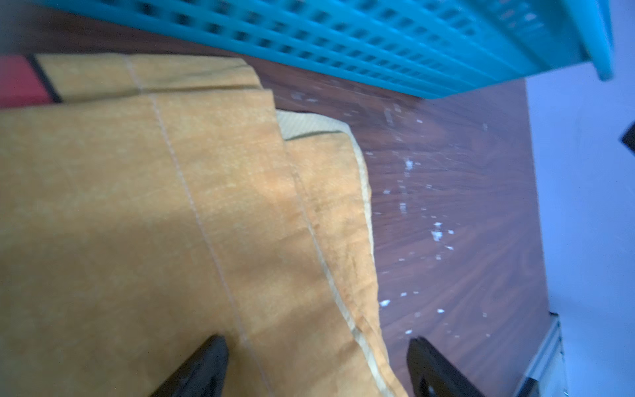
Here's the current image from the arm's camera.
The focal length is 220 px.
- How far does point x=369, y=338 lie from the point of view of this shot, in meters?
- Estimated at 0.137 meters.
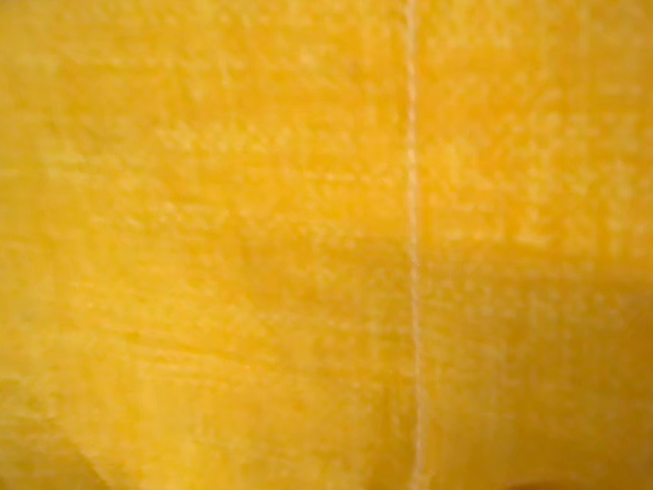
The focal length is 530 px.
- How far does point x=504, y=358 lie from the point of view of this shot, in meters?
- Estimated at 0.074 meters.
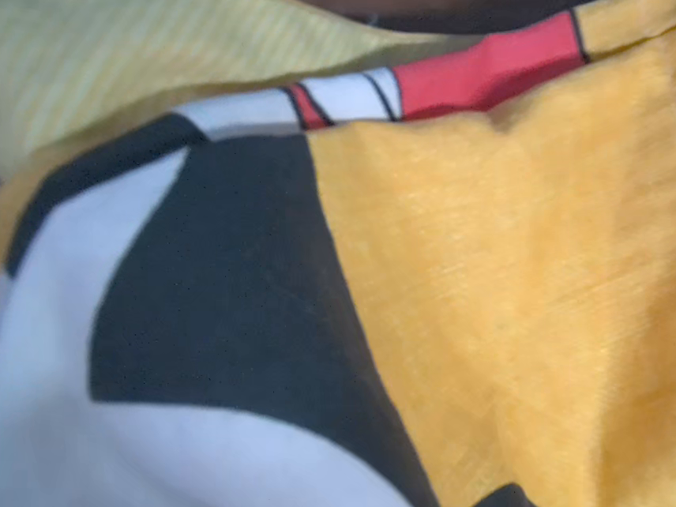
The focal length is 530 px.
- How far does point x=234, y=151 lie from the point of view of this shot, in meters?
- Estimated at 0.118 meters.
